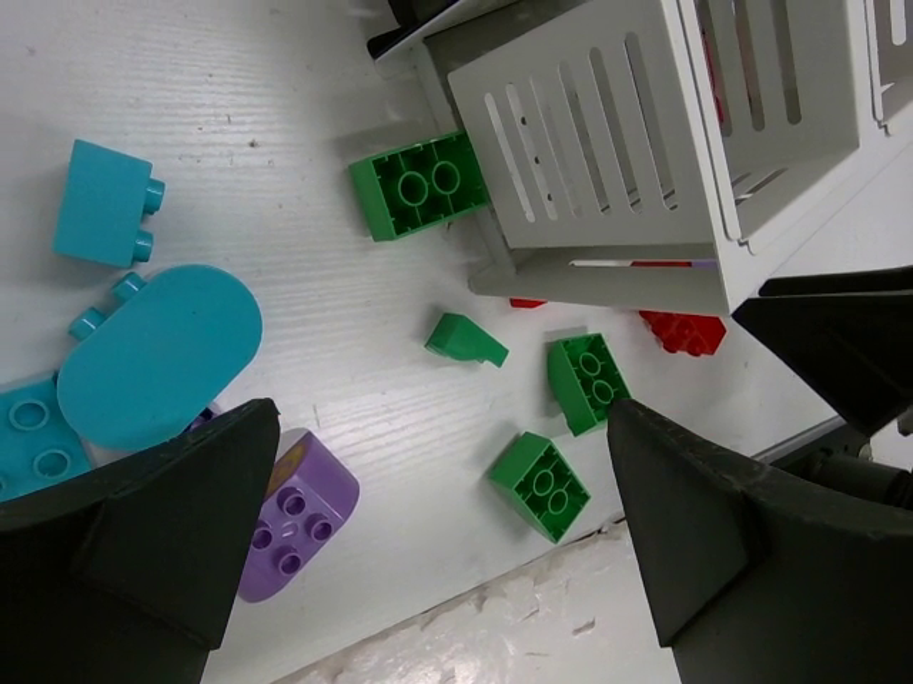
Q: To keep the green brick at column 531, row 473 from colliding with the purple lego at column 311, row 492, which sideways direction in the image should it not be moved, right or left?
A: left
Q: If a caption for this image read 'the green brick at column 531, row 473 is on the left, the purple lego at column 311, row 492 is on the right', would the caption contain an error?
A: yes
